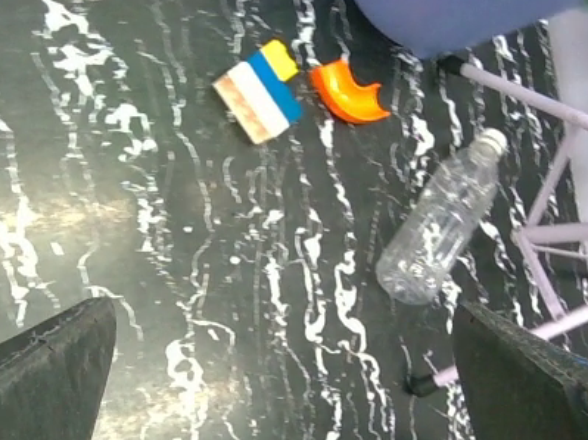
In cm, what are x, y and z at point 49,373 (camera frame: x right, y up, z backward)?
(-4.7, -2.9, -10.8)

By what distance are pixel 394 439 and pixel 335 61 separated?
1.232 feet

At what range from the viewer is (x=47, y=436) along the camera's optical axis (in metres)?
0.107

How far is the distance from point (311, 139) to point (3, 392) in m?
0.470

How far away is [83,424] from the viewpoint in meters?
0.125

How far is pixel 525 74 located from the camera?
727 mm

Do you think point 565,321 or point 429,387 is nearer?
point 565,321

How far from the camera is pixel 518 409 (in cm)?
10.8

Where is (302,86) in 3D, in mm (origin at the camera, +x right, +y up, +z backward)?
(8, 125, -546)

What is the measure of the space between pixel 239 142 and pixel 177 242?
4.13 inches

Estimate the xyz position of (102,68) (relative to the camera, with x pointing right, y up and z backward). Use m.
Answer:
(-0.148, 0.117, -0.448)

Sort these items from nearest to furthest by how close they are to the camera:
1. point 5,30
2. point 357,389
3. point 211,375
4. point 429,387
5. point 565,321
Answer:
point 5,30 → point 211,375 → point 565,321 → point 357,389 → point 429,387

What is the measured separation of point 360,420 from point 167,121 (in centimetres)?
32.5

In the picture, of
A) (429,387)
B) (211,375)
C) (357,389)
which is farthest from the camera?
(429,387)

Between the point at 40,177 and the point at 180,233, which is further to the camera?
the point at 180,233

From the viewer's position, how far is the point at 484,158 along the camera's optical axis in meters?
0.594

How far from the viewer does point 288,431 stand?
1.643 feet

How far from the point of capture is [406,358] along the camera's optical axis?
579 millimetres

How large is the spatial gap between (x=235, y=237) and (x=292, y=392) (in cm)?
14.7

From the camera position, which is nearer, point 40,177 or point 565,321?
point 40,177

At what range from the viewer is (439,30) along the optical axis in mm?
546

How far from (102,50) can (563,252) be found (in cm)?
52.4

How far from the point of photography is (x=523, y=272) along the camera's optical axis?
0.689 m
